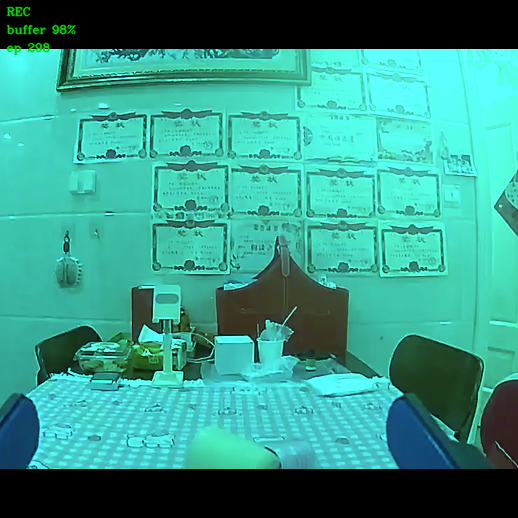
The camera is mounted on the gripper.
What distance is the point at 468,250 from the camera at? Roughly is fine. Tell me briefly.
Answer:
Looks like 5 feet.
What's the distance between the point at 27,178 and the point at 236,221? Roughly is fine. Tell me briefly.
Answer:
Around 3 feet.
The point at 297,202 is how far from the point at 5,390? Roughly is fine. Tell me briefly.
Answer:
Around 4 feet, point to point.
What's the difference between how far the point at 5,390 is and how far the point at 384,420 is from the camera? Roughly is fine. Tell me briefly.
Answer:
Around 2 feet deeper.
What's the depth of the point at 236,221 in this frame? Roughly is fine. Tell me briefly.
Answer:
About 5 feet.
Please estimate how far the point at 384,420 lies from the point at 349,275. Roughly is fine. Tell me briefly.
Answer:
3 feet or so.
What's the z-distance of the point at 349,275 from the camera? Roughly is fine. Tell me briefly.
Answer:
Estimated at 5 feet.
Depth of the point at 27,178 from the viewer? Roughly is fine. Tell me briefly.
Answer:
About 5 feet.
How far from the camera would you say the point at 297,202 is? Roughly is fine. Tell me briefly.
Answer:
Roughly 5 feet.
